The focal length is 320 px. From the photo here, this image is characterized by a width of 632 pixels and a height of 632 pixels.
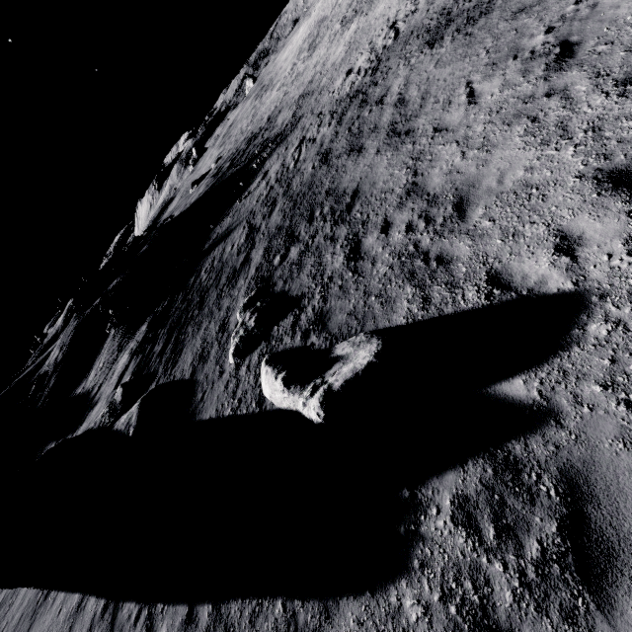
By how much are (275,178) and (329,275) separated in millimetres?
11351

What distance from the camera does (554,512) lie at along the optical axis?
3398 mm

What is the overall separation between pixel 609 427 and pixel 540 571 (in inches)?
66.2

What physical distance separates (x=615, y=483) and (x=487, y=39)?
1178 cm

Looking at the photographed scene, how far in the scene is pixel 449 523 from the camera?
13.0 ft

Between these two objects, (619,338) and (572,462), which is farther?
(619,338)

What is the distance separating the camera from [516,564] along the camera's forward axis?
3387 mm

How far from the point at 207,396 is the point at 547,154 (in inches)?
398

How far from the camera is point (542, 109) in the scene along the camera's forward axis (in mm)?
6422

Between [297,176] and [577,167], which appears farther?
[297,176]

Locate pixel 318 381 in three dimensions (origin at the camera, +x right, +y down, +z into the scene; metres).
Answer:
(0.05, 1.30, 6.27)

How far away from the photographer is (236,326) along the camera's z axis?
35.9 feet

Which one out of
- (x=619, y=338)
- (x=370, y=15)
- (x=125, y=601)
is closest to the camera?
(x=619, y=338)

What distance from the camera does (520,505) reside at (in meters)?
3.62

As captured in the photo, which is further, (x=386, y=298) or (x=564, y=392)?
(x=386, y=298)

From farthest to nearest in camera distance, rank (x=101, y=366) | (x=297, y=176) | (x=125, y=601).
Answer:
(x=101, y=366), (x=297, y=176), (x=125, y=601)

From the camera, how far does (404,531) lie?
4254mm

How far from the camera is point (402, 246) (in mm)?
7363

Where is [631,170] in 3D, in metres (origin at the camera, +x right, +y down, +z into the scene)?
(4.62, -2.13, 4.62)

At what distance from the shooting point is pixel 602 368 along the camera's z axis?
3732 mm

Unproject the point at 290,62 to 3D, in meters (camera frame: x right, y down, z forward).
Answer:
(-4.33, -43.53, 54.31)

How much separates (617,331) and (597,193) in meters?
2.37

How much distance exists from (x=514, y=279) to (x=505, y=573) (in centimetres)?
391
